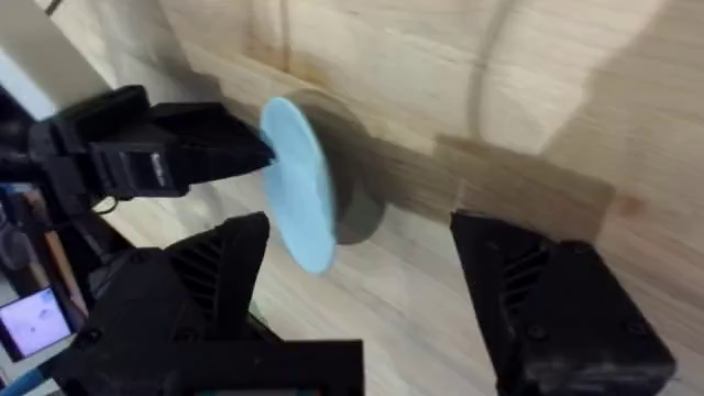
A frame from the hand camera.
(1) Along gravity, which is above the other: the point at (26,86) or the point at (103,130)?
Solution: The point at (26,86)
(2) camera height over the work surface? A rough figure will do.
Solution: Roughly 0.18 meters
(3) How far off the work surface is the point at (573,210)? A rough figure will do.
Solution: Roughly 0.00 meters
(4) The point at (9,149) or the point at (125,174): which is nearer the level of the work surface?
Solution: The point at (125,174)
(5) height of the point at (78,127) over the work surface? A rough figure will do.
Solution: Roughly 0.10 meters
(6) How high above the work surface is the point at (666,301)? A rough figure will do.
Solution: Roughly 0.00 meters
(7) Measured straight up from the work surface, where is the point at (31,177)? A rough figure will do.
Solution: Roughly 0.12 meters
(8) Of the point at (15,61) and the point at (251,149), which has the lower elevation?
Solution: The point at (251,149)
